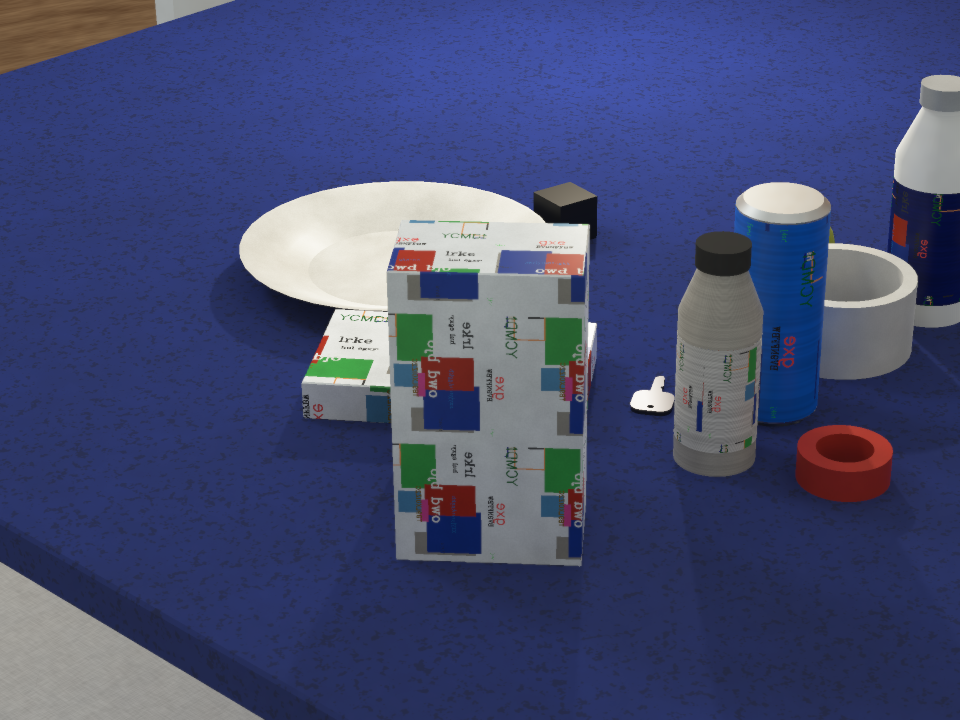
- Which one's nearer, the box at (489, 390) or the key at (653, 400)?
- the box
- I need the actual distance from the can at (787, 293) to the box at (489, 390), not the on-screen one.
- 0.217 m
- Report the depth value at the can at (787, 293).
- 1.188 m
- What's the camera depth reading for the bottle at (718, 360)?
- 1.149 m
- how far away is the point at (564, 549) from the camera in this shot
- 1.099 m
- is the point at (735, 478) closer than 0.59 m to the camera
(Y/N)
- N
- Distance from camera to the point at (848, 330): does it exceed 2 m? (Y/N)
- N
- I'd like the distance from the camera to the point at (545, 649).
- 1.038 m
